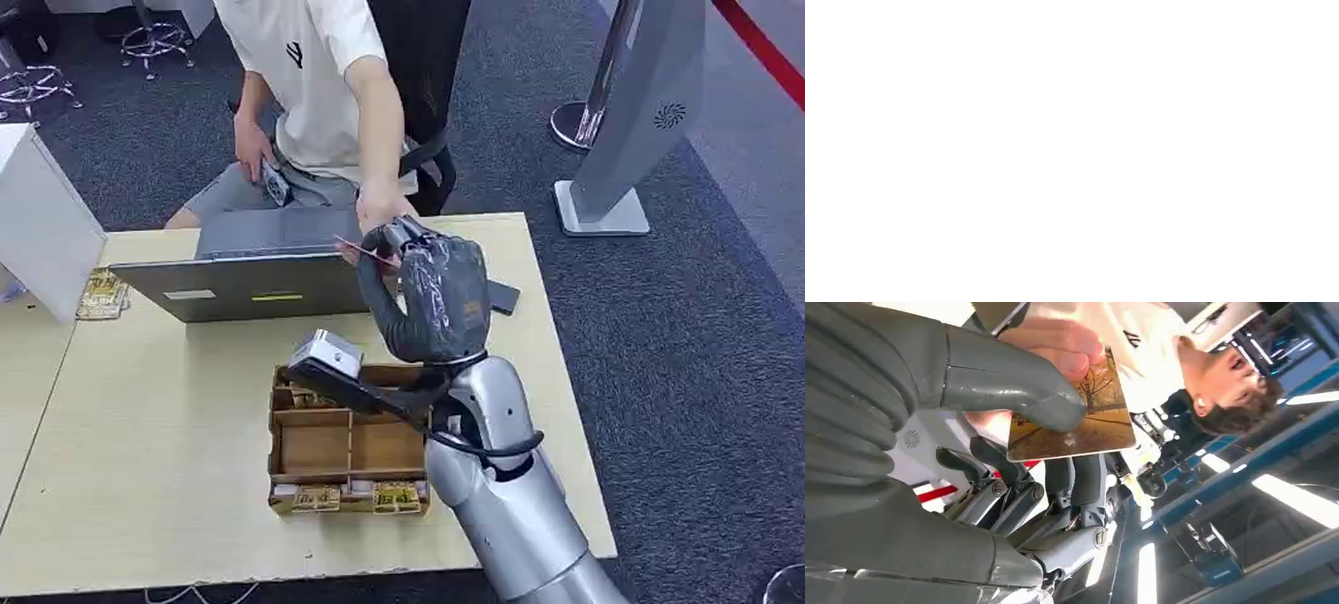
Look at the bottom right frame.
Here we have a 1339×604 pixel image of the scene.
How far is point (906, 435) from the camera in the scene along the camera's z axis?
1345mm

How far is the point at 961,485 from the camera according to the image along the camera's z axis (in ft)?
4.690
